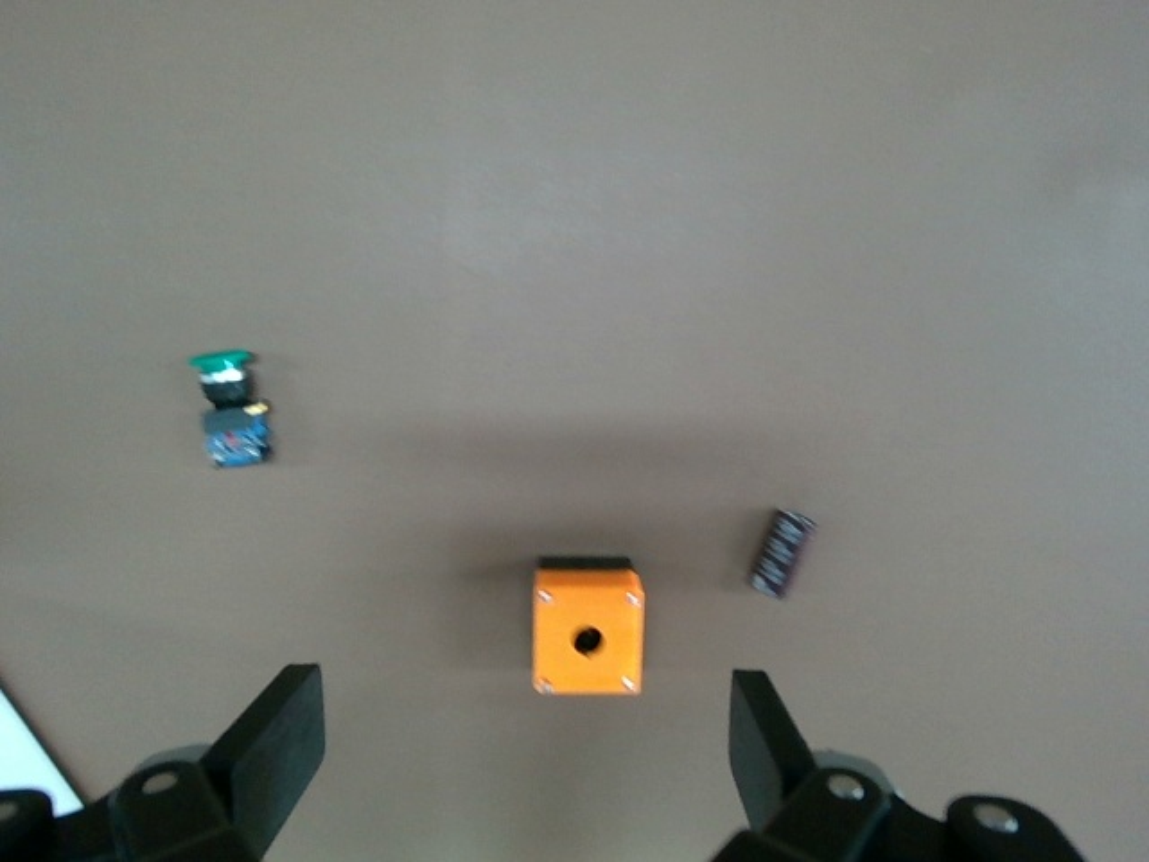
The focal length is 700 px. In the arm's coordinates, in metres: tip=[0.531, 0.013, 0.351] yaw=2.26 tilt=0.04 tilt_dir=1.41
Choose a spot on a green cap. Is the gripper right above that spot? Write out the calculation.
Green cap: at (209, 363)
Spot straight below the gripper: (546, 444)
Offset right in the image ≈ -0.226 m
Offset up in the image ≈ 0.066 m
Image right, in the arm's axes = (cos(yaw), sin(yaw)) = (cos(2.26), sin(2.26)) = (-0.636, 0.772)
Image up, in the arm's axes = (-sin(yaw), cos(yaw)) = (-0.772, -0.636)
Move = offset right × image right + offset up × image up = -0.226 × (-0.636, 0.772) + 0.066 × (-0.772, -0.636) = (0.093, -0.216) m
New position = tip + move = (0.531, 0.013) + (0.093, -0.216) = (0.624, -0.203) m
Distance to move = √(0.093² + (-0.216)²) = 0.235 m
Lined up (within 0.02 m)? 0.235 ≥ 0.02, so no
